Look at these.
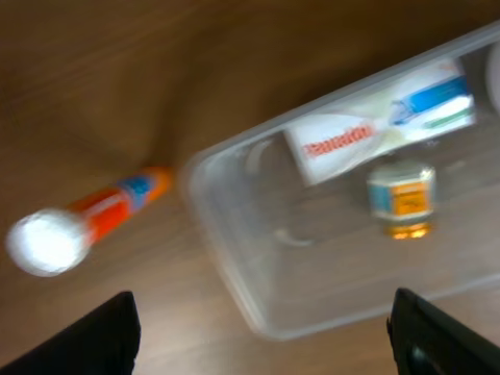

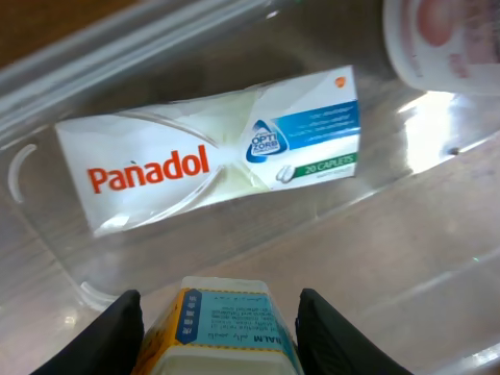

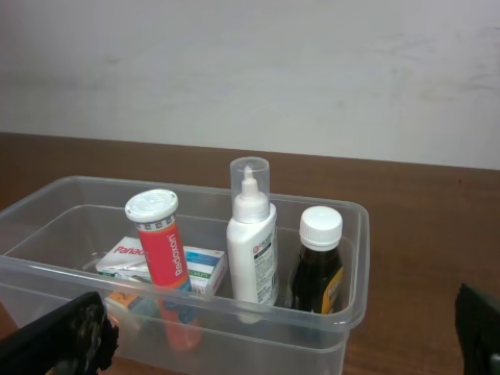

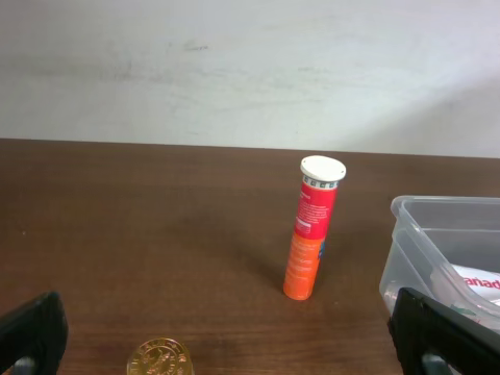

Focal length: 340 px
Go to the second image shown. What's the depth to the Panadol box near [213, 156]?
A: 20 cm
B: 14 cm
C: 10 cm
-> B
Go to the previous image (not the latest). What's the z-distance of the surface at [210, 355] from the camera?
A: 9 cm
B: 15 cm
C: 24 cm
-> C
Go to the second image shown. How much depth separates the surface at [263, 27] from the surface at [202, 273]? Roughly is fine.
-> 4 cm.
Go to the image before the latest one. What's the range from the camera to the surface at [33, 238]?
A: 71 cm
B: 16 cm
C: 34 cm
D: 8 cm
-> C
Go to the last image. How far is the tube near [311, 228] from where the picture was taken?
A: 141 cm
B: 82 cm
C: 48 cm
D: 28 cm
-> D
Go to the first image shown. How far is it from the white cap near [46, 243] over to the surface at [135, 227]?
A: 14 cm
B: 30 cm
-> A
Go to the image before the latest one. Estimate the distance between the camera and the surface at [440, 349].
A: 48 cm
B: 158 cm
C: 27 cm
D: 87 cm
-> C
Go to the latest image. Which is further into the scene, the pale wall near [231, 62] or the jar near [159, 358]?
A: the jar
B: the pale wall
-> B
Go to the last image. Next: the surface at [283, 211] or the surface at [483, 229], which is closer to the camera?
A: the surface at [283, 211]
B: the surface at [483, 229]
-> B
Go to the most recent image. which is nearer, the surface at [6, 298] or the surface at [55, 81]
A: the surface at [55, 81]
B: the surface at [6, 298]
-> B
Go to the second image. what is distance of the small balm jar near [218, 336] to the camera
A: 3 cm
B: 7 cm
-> B
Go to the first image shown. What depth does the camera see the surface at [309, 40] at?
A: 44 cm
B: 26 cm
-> B
